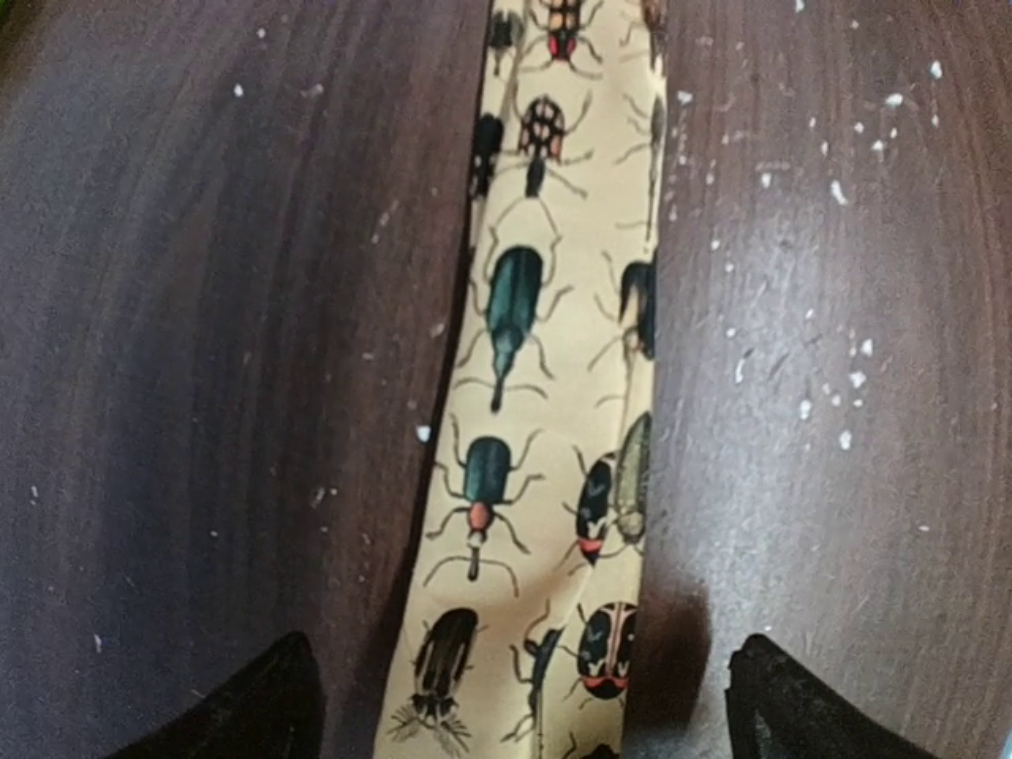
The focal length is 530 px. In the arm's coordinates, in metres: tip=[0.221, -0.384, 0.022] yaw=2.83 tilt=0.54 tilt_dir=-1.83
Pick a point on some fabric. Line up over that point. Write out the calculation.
Fabric: at (511, 660)
Spot straight below the gripper: (525, 671)
Offset right in the image ~ -0.002 m
Offset up in the image ~ 0.007 m
Image right, in the arm's axes = (cos(yaw), sin(yaw)) = (cos(2.83), sin(2.83)) = (-0.952, 0.307)
Image up, in the arm's axes = (-sin(yaw), cos(yaw)) = (-0.307, -0.952)
Move = offset right * image right + offset up * image up = -0.002 * (-0.952, 0.307) + 0.007 * (-0.307, -0.952) = (0.000, -0.007) m
New position = tip + move = (0.221, -0.384) + (0.000, -0.007) = (0.221, -0.391) m
Distance to move = sqrt(0.000**2 + (-0.007)**2) = 0.007 m
Lined up to begin with (within 0.02 m)? 0.007 < 0.02, so yes
